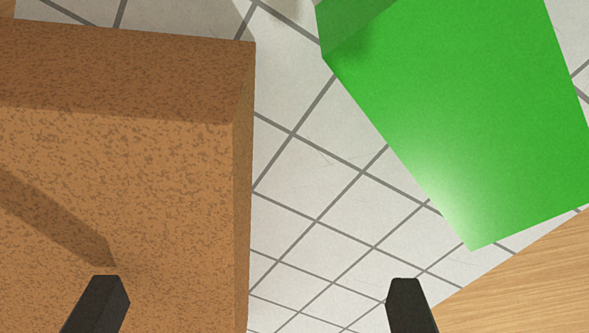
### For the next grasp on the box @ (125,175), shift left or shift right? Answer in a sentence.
To center on the box @ (125,175), the arm must translate left.

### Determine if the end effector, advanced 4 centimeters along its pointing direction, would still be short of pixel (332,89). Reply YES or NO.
YES

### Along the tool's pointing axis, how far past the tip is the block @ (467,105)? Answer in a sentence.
The forward distance from the fingertips along the tool axis to the block @ (467,105) is 16 millimeters.

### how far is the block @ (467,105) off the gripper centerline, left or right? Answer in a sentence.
The lateral move that lines the hand up with the block @ (467,105) is 57 millimeters right.

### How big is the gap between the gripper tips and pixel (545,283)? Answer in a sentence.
Distance from the claw tips to pixel (545,283) is estimated at 206 millimeters.

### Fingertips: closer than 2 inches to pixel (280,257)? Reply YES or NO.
NO

